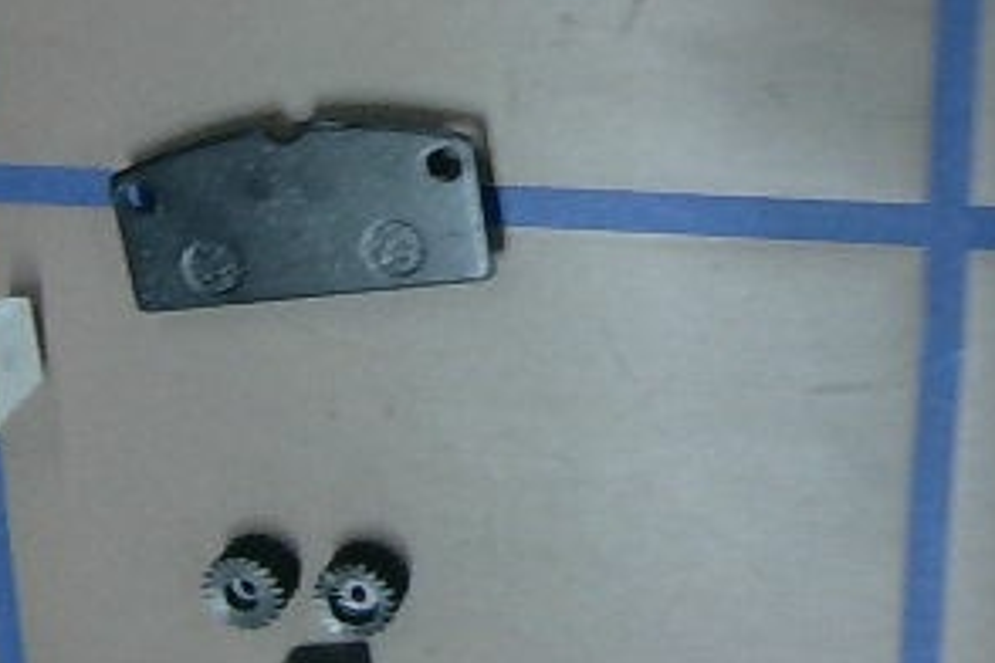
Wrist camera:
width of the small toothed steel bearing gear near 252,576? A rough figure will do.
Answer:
Around 2 centimeters.
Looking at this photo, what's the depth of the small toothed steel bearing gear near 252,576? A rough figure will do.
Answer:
Around 39 centimeters.
